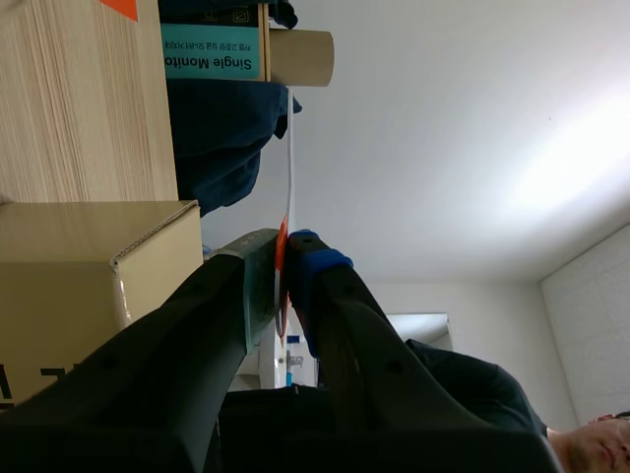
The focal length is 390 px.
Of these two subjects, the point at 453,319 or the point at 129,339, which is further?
the point at 453,319

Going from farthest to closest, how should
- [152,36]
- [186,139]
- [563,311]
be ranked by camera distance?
[563,311] → [186,139] → [152,36]

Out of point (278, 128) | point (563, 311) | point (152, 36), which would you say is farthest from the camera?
point (563, 311)

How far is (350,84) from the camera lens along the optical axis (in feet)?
3.81

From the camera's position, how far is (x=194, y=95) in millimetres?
494

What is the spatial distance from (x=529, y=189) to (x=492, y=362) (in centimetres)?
123.6

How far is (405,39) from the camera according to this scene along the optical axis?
1.03m

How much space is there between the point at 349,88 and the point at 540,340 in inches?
81.51

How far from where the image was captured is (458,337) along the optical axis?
2416 millimetres

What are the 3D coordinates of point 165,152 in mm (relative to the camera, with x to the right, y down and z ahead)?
(-177, -93, 436)

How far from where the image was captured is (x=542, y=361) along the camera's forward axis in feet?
7.62

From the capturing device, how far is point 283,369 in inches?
87.27

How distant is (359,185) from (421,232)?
1.698ft

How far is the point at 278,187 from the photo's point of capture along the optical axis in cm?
163.3

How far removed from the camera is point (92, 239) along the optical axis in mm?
149

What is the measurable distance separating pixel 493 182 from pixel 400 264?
0.86 meters

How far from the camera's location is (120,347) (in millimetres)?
65

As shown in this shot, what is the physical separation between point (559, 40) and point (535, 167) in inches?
21.60

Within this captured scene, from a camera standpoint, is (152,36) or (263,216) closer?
(152,36)

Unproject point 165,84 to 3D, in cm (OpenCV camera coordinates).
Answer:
(-17.8, -17.2, 43.8)

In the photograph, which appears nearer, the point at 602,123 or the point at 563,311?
the point at 602,123

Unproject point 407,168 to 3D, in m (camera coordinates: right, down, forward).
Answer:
(0.335, -0.259, 1.506)

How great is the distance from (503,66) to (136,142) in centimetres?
109.1
